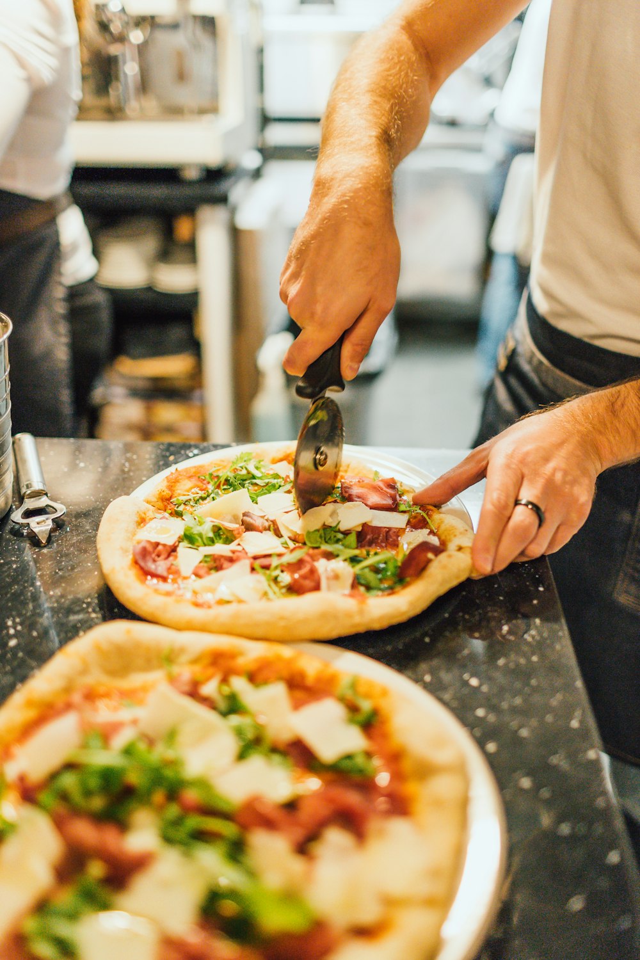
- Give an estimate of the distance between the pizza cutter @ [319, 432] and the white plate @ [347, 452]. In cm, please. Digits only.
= 13.1
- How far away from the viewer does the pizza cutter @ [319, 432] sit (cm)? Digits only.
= 83.7
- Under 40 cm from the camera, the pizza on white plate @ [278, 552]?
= no
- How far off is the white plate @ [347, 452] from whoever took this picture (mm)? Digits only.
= 965
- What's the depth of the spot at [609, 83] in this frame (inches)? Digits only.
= 34.7
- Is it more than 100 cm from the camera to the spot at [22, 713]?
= no
